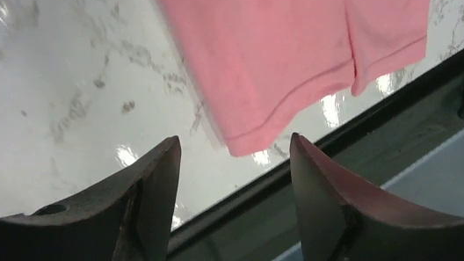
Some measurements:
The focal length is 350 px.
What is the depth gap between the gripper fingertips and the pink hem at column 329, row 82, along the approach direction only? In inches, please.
4.8

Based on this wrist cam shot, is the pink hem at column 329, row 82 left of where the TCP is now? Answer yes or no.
no

